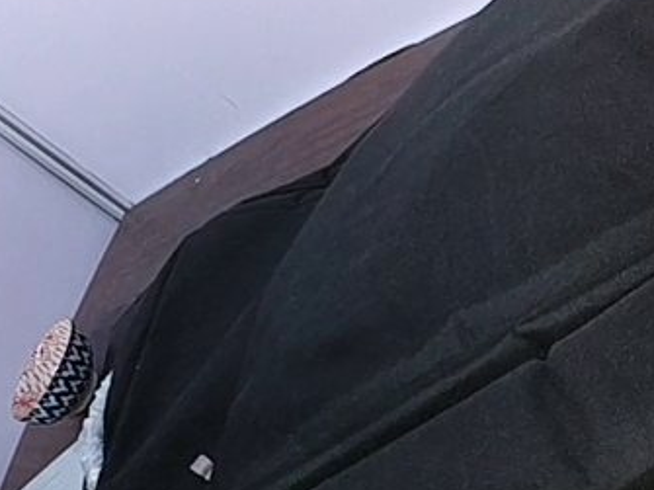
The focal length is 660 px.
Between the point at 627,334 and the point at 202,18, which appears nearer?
the point at 627,334

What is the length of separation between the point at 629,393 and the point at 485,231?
7.3cm

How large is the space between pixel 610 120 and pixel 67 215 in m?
0.864

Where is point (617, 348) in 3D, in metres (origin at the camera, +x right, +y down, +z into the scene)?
(0.064, 0.022, 0.135)

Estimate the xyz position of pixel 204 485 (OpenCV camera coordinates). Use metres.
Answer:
(-0.050, 0.096, 0.250)

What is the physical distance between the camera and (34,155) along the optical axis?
0.881 metres

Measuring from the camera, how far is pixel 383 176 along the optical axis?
0.253 meters

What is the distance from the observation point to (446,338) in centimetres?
18.0

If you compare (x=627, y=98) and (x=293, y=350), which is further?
(x=293, y=350)

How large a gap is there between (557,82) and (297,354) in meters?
0.130

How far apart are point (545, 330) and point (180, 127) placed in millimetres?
703

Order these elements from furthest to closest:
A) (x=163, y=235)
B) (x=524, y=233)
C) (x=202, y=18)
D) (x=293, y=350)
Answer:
(x=163, y=235) → (x=202, y=18) → (x=293, y=350) → (x=524, y=233)

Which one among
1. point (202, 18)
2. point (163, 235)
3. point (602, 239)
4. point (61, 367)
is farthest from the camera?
point (163, 235)

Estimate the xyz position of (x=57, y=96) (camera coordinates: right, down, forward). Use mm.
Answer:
(-349, -199, 804)

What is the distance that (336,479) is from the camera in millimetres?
184

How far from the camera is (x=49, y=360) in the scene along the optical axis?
0.608m

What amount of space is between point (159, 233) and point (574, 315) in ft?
2.181

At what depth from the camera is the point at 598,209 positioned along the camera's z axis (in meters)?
0.161

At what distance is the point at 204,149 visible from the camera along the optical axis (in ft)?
2.702

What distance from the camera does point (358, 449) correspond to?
186 millimetres

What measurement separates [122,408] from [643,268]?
11.22 inches

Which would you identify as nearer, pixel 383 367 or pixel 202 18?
pixel 383 367

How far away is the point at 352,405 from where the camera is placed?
0.198 m
